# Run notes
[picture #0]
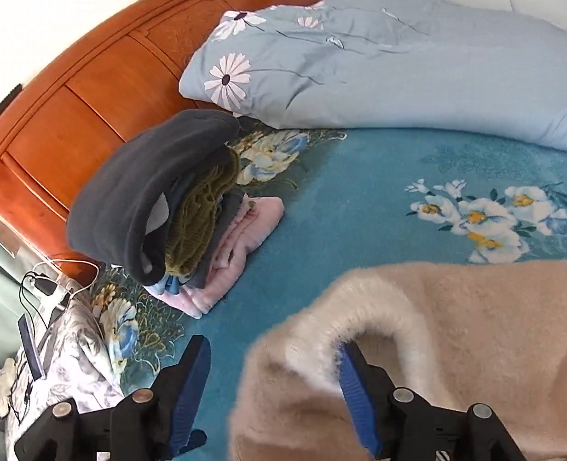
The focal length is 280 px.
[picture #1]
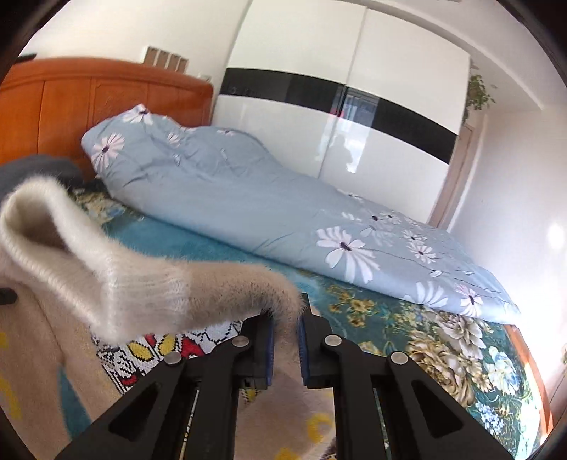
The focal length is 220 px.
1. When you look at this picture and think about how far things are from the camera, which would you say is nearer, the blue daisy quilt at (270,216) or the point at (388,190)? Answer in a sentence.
The blue daisy quilt at (270,216) is closer.
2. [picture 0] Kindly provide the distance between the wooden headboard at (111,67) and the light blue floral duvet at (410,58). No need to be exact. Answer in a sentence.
My estimate is 84 cm.
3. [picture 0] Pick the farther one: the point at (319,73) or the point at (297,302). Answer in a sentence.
That would be the point at (319,73).
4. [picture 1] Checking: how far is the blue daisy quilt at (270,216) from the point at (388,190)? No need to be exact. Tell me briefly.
Roughly 136 cm in a straight line.
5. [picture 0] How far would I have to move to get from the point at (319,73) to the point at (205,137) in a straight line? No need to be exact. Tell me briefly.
Roughly 51 cm.
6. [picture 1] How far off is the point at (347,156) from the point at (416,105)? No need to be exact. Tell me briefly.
About 78 cm.
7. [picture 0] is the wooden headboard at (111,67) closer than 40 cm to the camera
No
